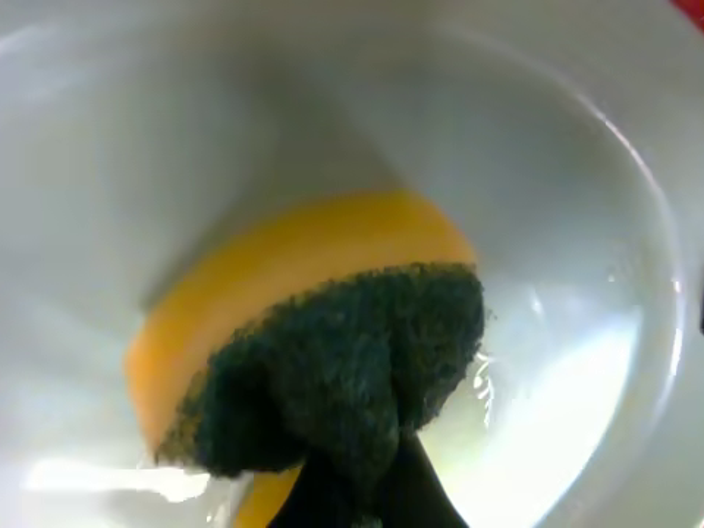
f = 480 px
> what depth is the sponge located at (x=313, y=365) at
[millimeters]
roughly 73 millimeters
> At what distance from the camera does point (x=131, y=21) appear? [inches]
roughly 2.6 inches
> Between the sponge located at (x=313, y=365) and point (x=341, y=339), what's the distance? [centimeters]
roughly 0.6 centimeters
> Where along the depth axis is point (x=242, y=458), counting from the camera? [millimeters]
roughly 86 millimeters
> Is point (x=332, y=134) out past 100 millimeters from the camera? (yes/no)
no
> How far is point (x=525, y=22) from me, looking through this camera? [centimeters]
roughly 7.4 centimeters
